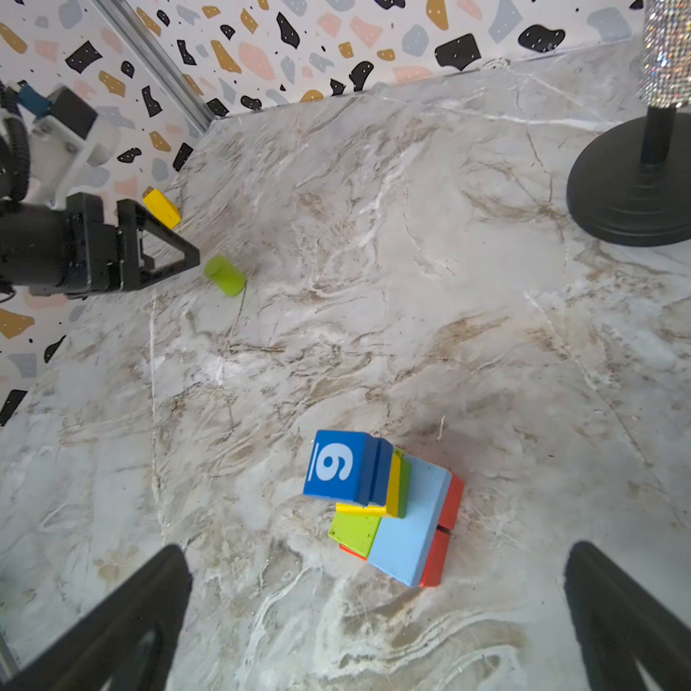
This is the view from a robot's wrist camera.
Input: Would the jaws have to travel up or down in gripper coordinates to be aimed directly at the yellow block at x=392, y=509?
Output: In the gripper's own frame, pointing straight at the yellow block at x=392, y=509 requires the gripper to move down.
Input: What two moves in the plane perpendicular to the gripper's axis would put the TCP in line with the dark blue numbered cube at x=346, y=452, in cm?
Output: In the gripper frame, pointing the fingers straight at the dark blue numbered cube at x=346, y=452 calls for a shift of 1.3 centimeters left and 3.9 centimeters down.
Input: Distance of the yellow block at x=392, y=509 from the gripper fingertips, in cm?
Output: Measured from the fingertips, the yellow block at x=392, y=509 is 11.3 centimeters away.
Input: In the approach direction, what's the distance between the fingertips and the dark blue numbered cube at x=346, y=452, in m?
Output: Projected onto the approach axis, the distance from the fingertips to the dark blue numbered cube at x=346, y=452 comes to 0.081 meters.
